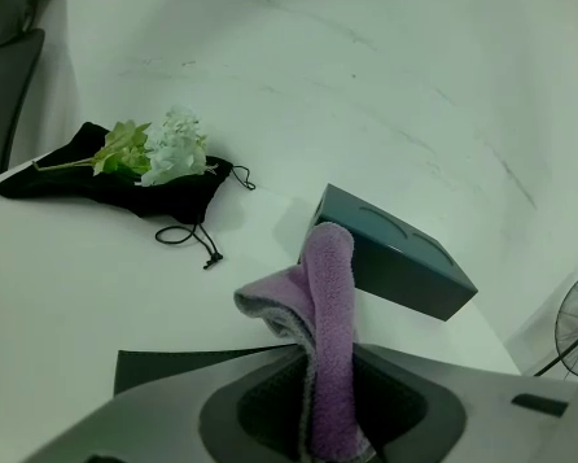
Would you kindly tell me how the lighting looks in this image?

Rather dim, with a greenish tint.

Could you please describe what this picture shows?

A gripper holds a purple and grey cloth above a white surface, with a dark box, a black drawstring pouch and a sprig of pale flowers with green leaves nearby.

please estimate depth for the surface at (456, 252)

Roughly 433 millimeters from the viewpoint.

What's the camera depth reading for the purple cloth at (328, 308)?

Maybe 93 millimeters.

